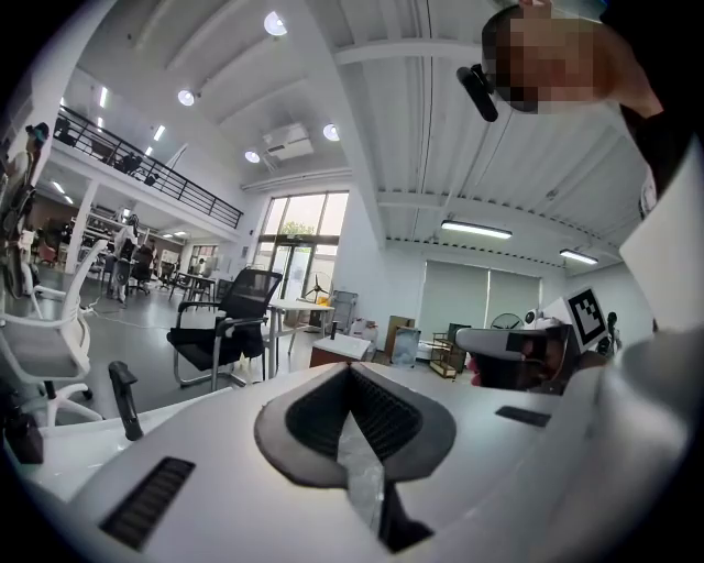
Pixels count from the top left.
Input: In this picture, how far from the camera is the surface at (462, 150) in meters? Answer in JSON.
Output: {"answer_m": 1.24}
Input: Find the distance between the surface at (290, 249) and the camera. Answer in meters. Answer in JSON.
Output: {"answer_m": 5.28}
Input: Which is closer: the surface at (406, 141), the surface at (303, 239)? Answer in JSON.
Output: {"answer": "surface at (406, 141)"}
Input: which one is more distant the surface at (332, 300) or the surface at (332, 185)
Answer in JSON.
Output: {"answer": "surface at (332, 185)"}
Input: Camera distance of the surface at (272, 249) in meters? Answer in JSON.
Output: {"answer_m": 5.43}
